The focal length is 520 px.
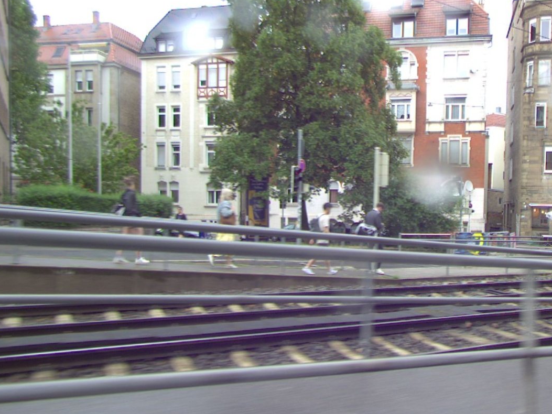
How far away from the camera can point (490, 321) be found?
7724 mm

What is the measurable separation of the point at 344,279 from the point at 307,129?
11.9 metres

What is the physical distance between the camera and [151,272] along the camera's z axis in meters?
9.80

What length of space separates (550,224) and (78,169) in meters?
34.3

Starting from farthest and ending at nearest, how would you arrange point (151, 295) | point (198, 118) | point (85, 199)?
point (198, 118), point (85, 199), point (151, 295)

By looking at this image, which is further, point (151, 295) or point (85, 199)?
point (85, 199)

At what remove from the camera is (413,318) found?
7.27m

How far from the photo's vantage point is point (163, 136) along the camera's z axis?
2012 inches

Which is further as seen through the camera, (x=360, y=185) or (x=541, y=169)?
(x=541, y=169)

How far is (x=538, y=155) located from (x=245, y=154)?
92.1 feet

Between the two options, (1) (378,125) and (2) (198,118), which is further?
(2) (198,118)

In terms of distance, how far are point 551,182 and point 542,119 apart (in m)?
4.99

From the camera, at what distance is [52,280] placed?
9190mm

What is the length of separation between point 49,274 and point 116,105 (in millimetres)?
47110

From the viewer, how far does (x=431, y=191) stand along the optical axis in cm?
2284

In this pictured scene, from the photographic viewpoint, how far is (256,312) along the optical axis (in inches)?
308

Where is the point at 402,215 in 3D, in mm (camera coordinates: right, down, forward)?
(5774, 366, 23060)

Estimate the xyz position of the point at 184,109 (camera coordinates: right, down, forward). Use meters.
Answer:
(-8.36, -8.79, 50.35)

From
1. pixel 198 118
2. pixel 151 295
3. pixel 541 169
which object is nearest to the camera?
pixel 151 295

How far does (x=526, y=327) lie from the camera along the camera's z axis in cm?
747

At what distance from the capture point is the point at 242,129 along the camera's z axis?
82.5 feet

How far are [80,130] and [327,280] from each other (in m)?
21.0

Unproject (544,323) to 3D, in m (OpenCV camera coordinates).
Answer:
(4.30, 1.79, 7.75)
